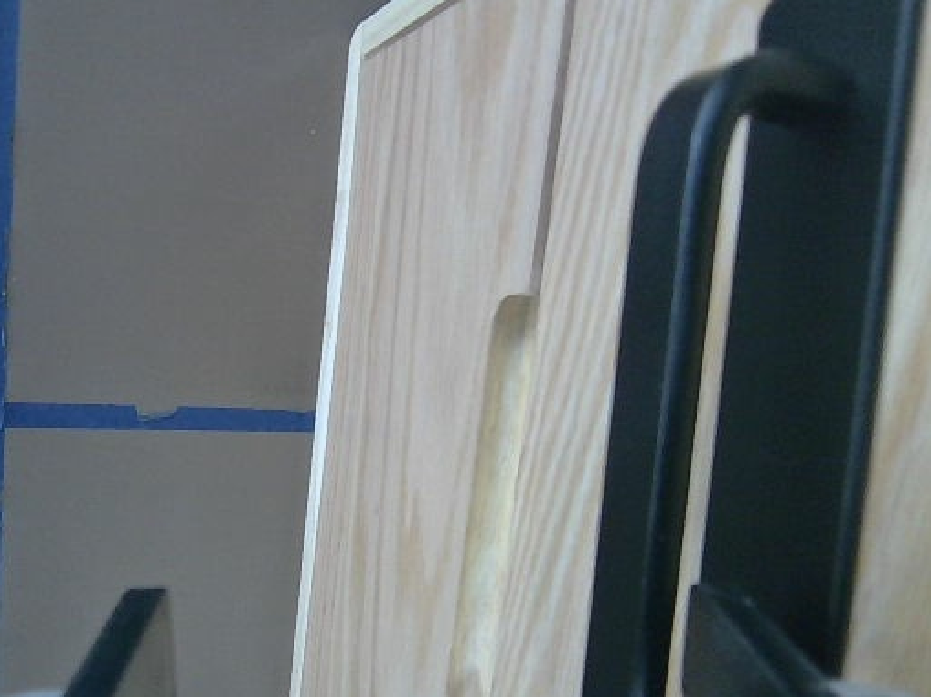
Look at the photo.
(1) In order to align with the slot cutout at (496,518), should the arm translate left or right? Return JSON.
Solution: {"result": "right"}
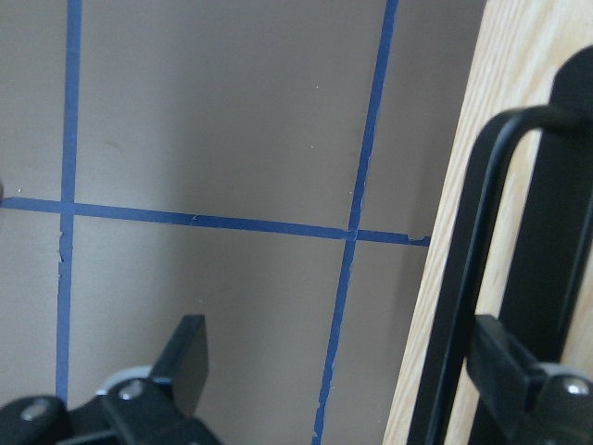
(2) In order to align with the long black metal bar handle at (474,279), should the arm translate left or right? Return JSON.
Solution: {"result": "right"}
